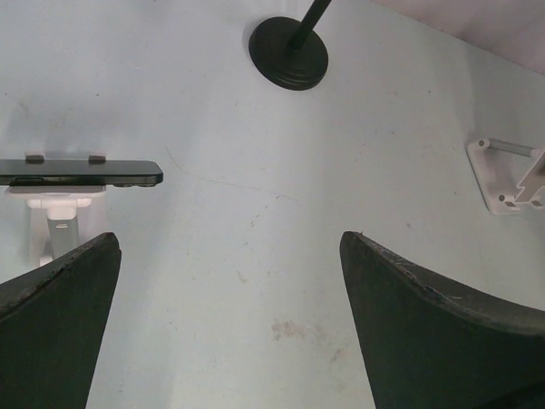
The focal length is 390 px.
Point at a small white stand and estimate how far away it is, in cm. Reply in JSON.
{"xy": [505, 196], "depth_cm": 51.9}
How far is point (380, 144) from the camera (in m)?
0.527
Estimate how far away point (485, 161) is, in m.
0.566
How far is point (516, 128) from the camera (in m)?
0.631
